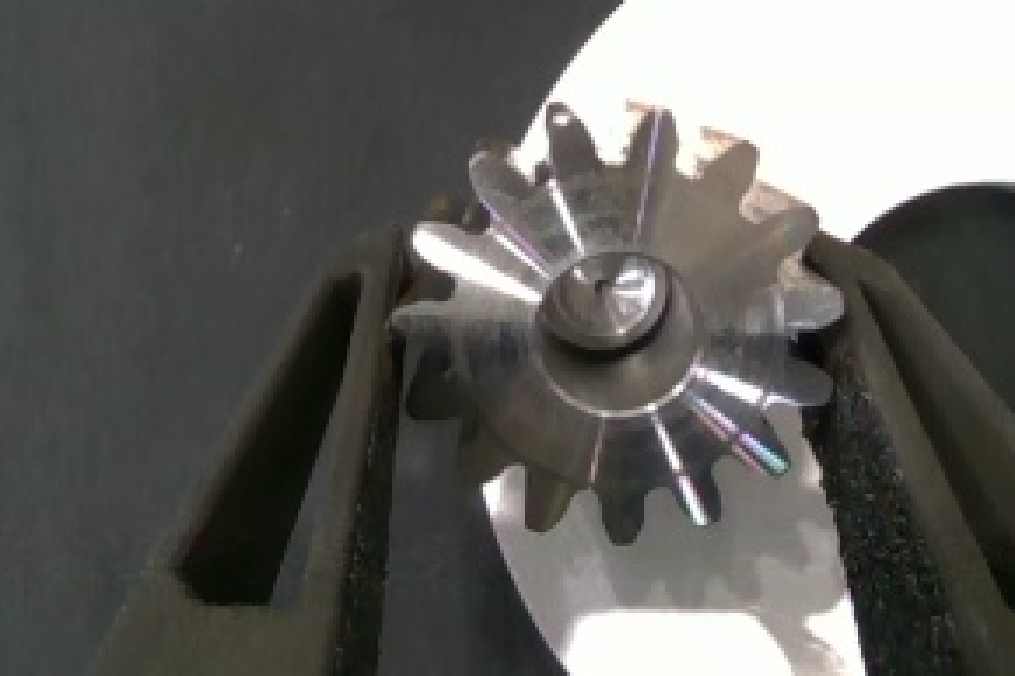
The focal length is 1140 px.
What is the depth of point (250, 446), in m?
0.089
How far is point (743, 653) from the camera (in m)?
0.151
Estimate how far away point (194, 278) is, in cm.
16.0
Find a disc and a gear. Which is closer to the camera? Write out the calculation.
Disc: pixel (950, 26), depth ≈ 15.0 cm
Gear: pixel (624, 309), depth ≈ 10.6 cm
Compare the depths: 10.6 < 15.0
Answer: gear
